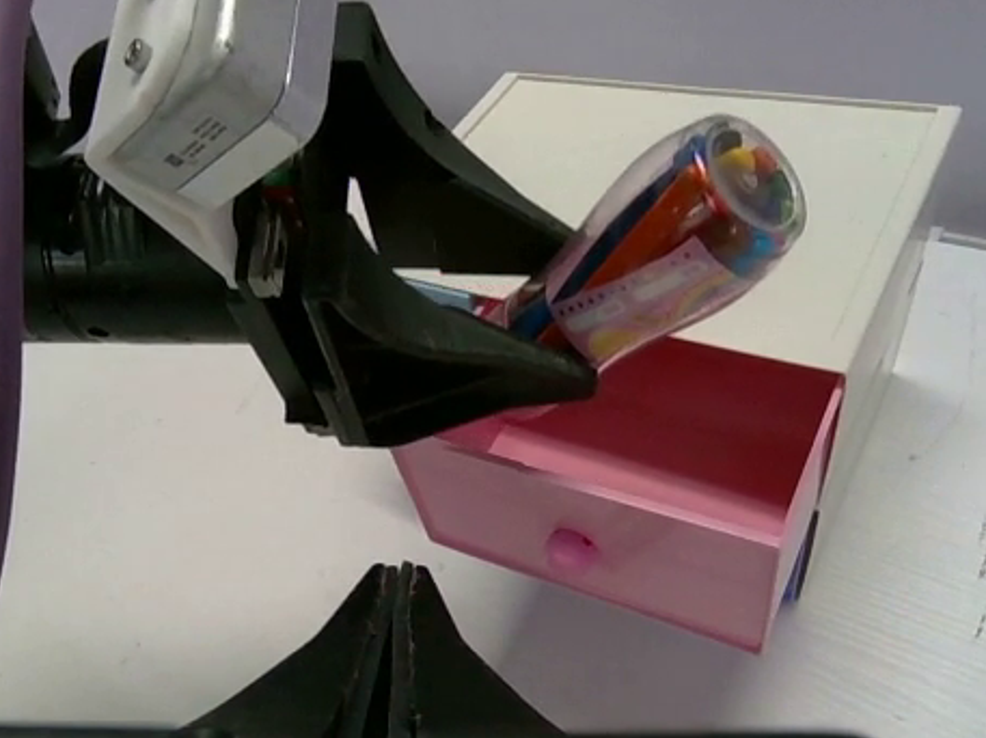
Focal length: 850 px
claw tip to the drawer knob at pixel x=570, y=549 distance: 6.8 inches.
